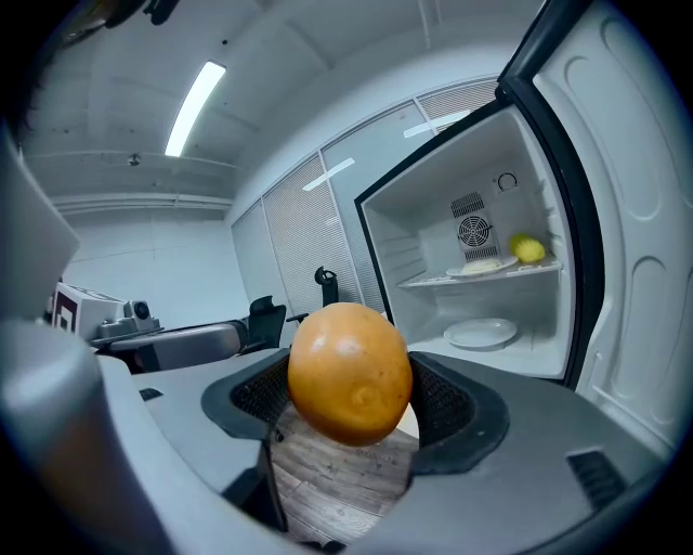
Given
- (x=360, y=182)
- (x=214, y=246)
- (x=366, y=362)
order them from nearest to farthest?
(x=366, y=362)
(x=360, y=182)
(x=214, y=246)

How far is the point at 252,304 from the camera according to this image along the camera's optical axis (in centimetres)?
151.0

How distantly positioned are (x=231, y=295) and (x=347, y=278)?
2.12m

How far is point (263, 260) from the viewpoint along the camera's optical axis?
87.08 inches

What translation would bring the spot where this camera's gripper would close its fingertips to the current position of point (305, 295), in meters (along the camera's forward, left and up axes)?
(1.790, 0.489, -0.205)

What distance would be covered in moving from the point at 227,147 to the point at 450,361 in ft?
11.45

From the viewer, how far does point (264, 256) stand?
85.98 inches

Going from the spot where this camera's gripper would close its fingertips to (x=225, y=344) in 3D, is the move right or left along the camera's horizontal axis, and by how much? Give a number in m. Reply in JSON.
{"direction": "left", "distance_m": 0.082}

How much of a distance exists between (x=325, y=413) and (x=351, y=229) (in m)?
1.53

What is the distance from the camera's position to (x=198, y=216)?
87.17 inches

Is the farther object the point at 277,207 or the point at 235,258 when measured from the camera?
the point at 235,258

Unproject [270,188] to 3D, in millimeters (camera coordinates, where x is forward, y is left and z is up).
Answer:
(1954, 1052, 1160)

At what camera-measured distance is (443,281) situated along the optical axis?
31.6 centimetres

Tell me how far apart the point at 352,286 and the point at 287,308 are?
1042 millimetres

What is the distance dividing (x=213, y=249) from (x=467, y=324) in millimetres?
3317

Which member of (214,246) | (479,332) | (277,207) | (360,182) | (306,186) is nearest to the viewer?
(479,332)

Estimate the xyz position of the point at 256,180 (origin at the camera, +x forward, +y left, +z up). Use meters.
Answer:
(2.097, 1.388, 1.411)

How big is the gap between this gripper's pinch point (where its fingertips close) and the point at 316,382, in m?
0.05

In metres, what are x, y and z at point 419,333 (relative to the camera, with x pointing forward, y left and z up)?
(0.438, -0.209, -0.174)

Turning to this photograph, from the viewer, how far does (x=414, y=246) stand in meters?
0.49

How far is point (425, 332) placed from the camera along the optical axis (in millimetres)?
439

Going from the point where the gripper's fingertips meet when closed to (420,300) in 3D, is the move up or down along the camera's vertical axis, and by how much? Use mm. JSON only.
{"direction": "down", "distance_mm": 29}

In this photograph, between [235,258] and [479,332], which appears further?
[235,258]

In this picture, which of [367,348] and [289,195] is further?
[289,195]

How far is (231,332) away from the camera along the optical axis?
104 millimetres

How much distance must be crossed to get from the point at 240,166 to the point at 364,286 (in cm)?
291.5

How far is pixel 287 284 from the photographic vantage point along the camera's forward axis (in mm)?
2023
